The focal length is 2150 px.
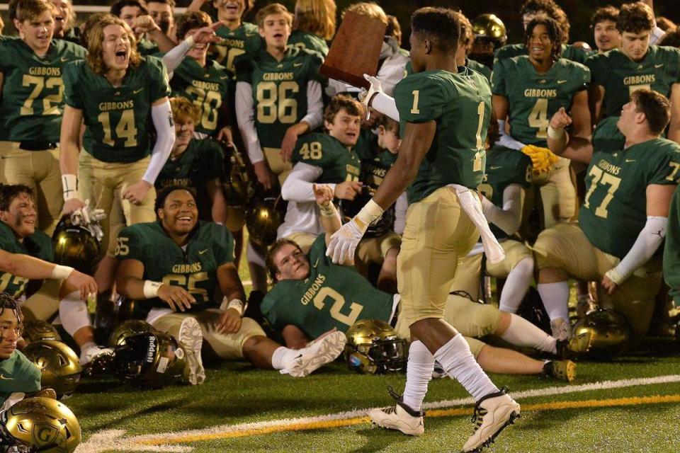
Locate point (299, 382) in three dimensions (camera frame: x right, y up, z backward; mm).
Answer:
(-198, -758, -10430)

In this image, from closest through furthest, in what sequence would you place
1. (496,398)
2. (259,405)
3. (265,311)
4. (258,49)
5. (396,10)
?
(496,398), (259,405), (265,311), (258,49), (396,10)

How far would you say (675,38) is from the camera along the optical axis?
1425 centimetres

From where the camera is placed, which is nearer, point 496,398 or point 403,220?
point 496,398

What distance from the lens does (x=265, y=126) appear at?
530 inches

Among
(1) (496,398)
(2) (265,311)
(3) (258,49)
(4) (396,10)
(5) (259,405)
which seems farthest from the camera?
(4) (396,10)

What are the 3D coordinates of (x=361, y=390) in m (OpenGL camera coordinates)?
(0.10, -0.77, -10.06)

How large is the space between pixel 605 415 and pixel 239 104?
5.15 meters

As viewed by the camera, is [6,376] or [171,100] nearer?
[6,376]

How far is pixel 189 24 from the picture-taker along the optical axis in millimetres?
13516

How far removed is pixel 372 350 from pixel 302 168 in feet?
8.28

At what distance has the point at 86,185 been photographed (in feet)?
40.2

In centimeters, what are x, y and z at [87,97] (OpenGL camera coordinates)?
(-138, 71, -1177)

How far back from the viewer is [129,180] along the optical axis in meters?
12.3

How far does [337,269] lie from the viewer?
11.4 meters

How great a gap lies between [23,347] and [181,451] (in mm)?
1791

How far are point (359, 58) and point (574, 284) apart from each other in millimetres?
7191

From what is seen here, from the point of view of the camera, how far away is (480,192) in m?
12.3

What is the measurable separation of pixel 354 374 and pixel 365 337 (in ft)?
1.55

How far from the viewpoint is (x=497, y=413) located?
781cm

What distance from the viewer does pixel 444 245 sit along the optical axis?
8047 mm

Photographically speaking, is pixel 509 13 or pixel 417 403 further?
pixel 509 13

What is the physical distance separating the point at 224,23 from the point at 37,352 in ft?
16.6
